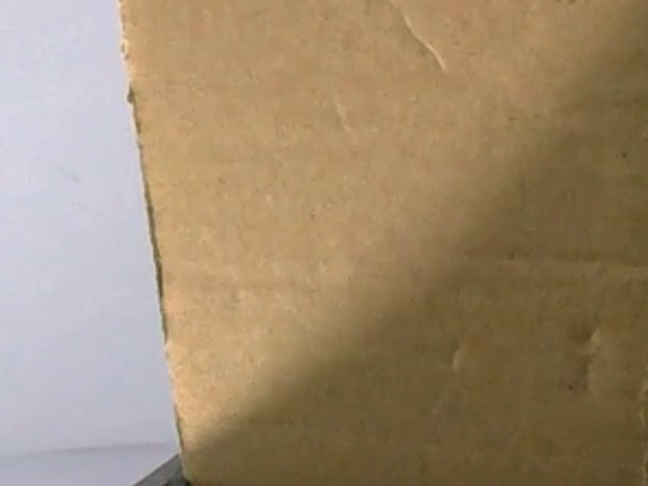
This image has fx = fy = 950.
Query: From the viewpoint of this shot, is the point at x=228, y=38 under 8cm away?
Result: No
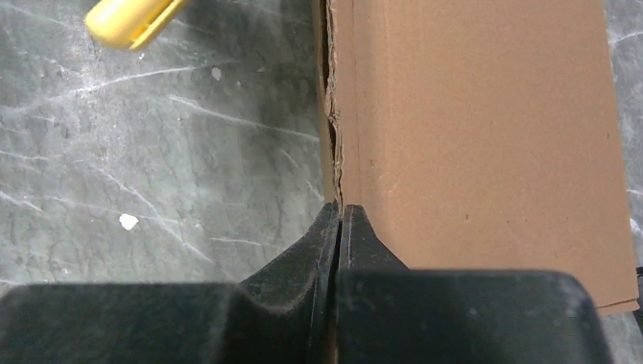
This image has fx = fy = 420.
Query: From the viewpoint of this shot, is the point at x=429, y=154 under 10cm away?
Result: No
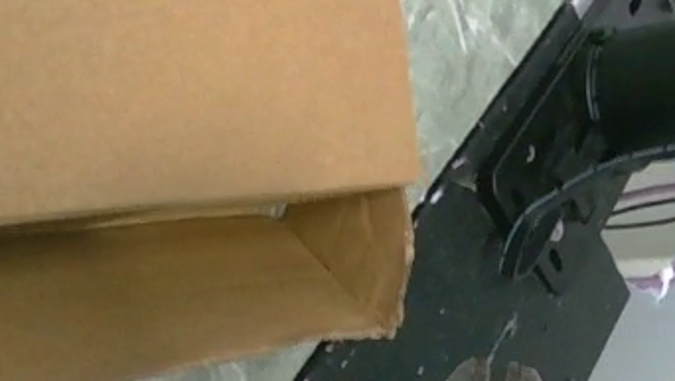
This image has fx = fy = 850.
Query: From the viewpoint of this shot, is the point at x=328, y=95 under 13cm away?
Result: No
